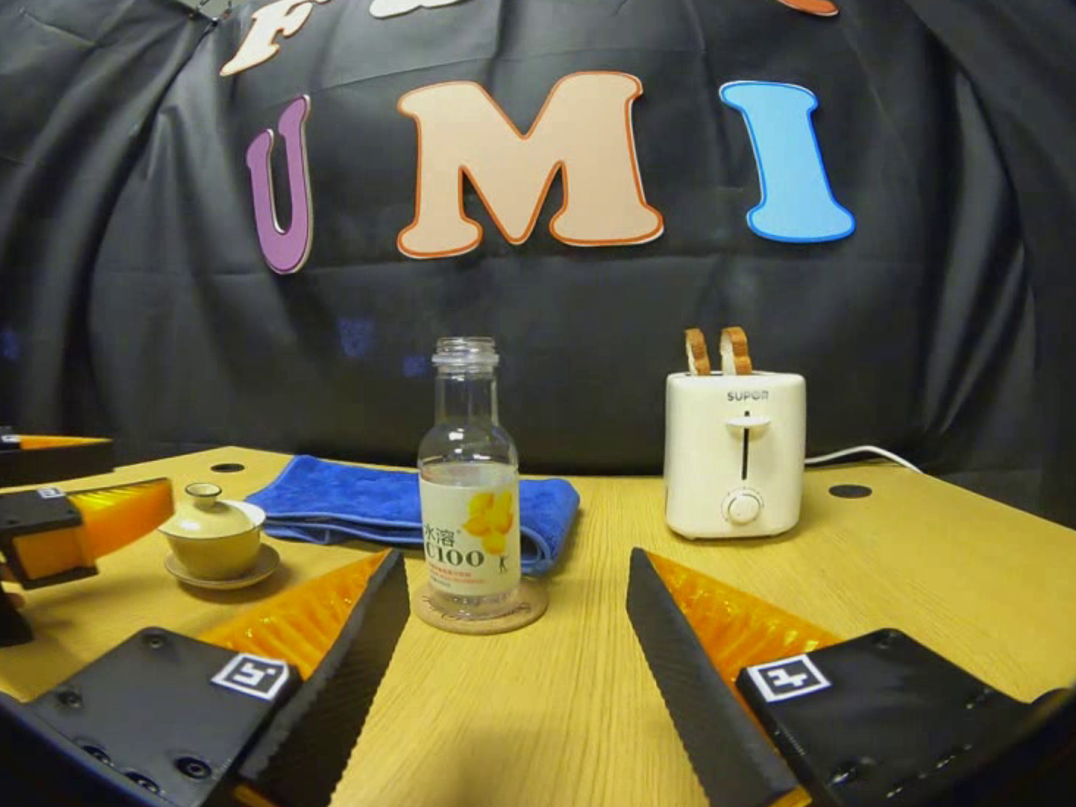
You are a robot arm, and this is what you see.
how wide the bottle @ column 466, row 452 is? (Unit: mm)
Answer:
58
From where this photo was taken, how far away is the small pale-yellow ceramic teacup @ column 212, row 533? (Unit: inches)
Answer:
9.8
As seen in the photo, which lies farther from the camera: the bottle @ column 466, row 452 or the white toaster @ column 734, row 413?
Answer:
white toaster
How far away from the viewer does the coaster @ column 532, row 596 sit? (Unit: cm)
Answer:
29.9
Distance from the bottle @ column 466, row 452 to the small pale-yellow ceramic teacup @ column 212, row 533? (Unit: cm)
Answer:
20.2
